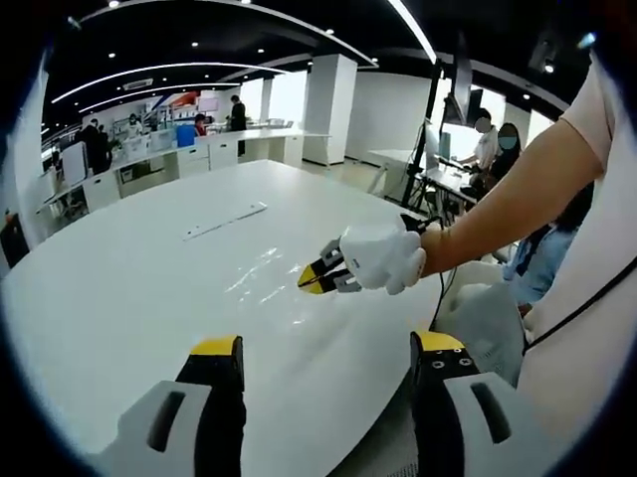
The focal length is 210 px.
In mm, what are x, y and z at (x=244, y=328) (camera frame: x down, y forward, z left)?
(146, 306, 132)

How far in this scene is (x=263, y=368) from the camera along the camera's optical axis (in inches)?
10.02

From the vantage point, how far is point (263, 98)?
5074 mm

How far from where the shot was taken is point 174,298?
31.9 centimetres

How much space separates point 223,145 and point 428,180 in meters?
2.316

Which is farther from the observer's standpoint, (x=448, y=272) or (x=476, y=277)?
(x=476, y=277)

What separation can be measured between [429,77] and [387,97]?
3.784 ft

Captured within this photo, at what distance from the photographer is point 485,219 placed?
0.681 feet

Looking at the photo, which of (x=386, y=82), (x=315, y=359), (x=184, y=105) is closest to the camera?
(x=315, y=359)

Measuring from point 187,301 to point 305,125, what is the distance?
4.439 metres

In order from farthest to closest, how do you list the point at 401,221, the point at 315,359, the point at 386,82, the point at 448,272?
the point at 386,82 → the point at 448,272 → the point at 315,359 → the point at 401,221

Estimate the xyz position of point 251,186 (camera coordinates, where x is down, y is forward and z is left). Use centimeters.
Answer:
(-22.3, 83.2, 30.9)

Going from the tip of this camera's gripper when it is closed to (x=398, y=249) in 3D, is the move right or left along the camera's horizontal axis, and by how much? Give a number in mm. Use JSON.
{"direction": "right", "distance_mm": 68}

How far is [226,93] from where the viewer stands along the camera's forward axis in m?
5.068

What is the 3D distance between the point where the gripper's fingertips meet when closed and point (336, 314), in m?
0.251

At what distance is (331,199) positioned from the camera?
803 millimetres

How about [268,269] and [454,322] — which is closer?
[454,322]

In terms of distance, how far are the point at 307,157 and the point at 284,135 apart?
147.7 cm

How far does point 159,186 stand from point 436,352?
1.141 metres

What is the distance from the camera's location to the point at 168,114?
13.332 ft

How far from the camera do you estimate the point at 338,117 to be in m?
3.755

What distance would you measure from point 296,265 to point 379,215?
408 mm

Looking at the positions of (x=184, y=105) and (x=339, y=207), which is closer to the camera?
(x=339, y=207)

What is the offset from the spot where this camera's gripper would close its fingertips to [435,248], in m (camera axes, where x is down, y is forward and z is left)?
(-0.038, 0.125, -0.147)

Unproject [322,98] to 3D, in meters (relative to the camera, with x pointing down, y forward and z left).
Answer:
(-2.793, 3.531, 0.039)

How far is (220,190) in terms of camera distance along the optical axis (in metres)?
0.771

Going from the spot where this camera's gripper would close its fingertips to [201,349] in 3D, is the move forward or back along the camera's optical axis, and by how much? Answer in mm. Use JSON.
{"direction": "back", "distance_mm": 45}
